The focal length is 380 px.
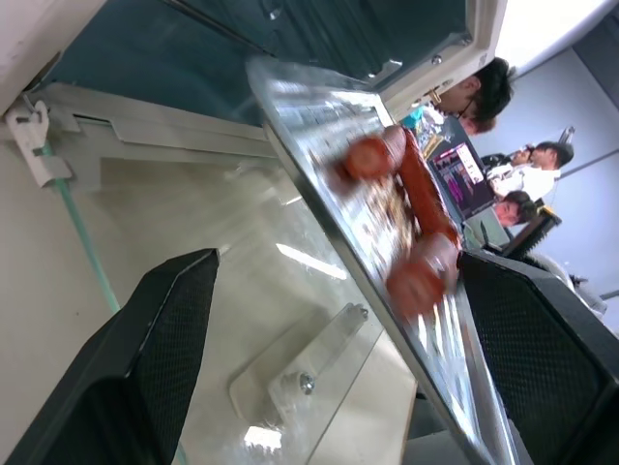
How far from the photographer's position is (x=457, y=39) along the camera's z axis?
0.306 meters

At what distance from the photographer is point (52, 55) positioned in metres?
0.108

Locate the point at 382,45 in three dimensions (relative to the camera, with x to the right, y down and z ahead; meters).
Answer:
(0.065, -0.169, 0.339)

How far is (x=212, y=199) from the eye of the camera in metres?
0.222

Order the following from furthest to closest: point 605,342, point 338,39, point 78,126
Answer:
point 338,39 > point 78,126 > point 605,342

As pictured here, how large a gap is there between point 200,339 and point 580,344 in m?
0.075

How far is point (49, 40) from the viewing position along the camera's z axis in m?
0.103

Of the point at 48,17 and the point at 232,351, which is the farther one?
the point at 232,351

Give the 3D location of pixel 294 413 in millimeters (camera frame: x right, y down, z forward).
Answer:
(-8, 96, 203)

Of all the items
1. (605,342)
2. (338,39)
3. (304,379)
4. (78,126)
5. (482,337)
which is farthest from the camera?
(338,39)

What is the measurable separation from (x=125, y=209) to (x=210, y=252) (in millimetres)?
87

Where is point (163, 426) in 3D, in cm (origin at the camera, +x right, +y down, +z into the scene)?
(-2.6, 3.4, 6.7)

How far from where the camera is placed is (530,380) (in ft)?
0.231

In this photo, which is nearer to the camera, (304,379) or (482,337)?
(482,337)

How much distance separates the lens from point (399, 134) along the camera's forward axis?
19.6 cm

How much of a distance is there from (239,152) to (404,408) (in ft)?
0.759

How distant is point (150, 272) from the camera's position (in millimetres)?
79

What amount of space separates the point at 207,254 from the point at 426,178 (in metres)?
0.150

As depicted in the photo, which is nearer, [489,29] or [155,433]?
[155,433]

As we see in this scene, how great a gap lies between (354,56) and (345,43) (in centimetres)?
1.4

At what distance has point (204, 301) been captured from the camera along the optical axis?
0.093 metres

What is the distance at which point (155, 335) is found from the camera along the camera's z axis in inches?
2.52

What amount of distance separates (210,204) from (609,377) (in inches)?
7.70
